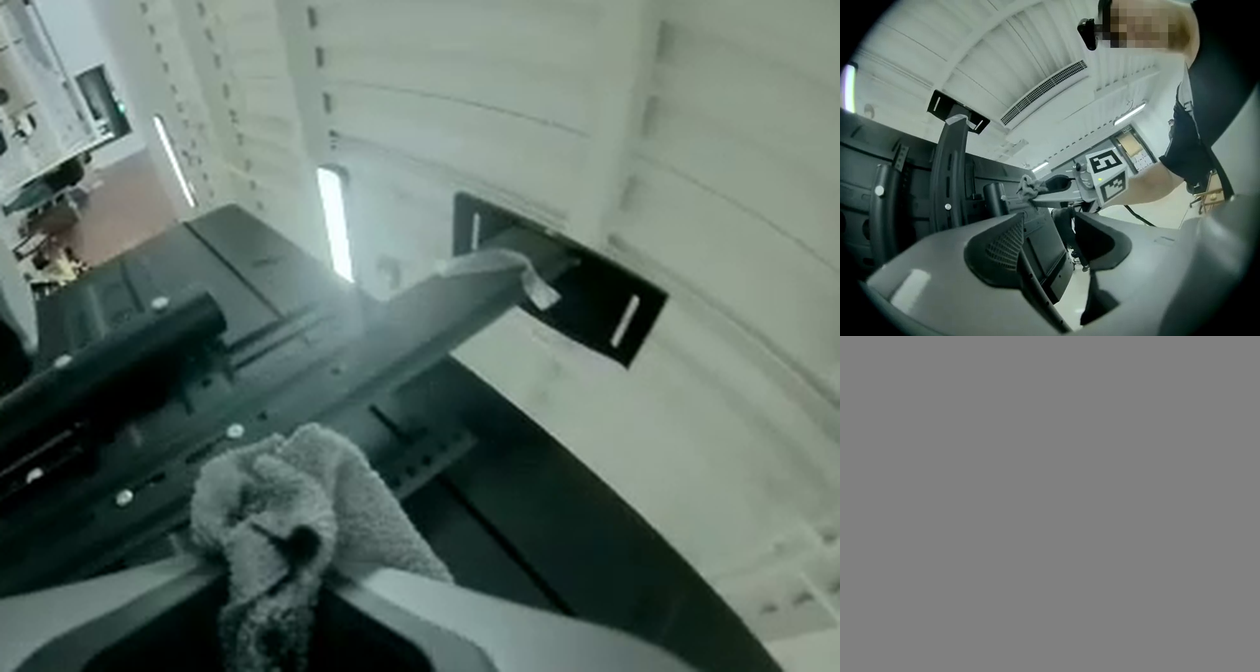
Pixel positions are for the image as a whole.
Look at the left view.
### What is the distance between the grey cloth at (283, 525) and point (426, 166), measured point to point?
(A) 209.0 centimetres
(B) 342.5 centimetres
A

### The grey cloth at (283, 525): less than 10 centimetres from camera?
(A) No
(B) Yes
B

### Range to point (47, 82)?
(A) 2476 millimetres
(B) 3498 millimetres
A

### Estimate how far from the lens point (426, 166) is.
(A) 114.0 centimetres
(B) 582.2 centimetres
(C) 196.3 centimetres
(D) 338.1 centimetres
C

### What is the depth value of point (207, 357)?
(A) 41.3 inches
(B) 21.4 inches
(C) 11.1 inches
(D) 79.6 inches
C

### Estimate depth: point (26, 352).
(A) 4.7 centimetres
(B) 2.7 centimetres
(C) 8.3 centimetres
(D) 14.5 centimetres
C

